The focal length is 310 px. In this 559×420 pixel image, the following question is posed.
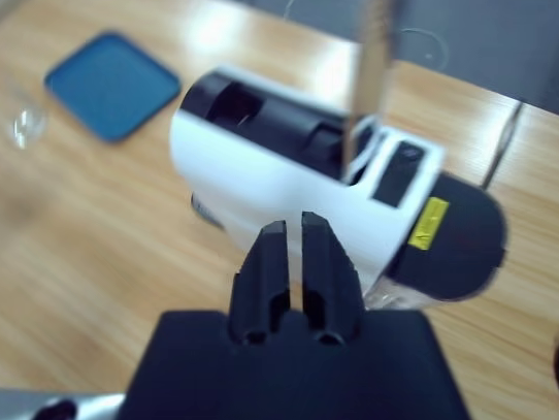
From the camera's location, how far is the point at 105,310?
398 mm

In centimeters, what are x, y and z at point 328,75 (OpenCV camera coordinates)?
(8.4, -22.8, 54.3)

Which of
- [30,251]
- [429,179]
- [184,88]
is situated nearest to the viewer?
[429,179]

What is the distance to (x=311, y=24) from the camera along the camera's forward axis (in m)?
1.799

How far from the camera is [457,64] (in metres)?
1.579

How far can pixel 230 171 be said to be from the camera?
0.233 meters

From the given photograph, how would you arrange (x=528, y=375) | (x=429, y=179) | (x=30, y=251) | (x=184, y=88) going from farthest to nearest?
(x=184, y=88), (x=30, y=251), (x=528, y=375), (x=429, y=179)

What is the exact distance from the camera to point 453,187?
0.794ft

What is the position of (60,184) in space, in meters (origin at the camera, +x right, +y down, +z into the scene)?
(-0.341, -0.039, 0.494)

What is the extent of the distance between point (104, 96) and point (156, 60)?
4.34 inches

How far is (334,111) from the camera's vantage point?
22.4 centimetres

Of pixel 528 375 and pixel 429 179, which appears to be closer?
pixel 429 179

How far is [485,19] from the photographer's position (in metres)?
1.715

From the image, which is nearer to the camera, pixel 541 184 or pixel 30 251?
pixel 541 184

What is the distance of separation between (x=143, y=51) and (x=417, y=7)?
1.793 meters

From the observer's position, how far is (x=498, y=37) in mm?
1641

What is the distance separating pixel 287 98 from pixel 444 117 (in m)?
0.359

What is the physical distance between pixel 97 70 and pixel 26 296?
0.412 meters

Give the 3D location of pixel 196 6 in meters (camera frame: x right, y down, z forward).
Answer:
(-0.165, -0.404, 0.655)

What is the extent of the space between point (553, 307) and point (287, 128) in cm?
38.9

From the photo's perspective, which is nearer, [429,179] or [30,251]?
[429,179]

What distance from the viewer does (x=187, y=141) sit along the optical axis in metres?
0.239

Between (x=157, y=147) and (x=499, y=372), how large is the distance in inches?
21.97
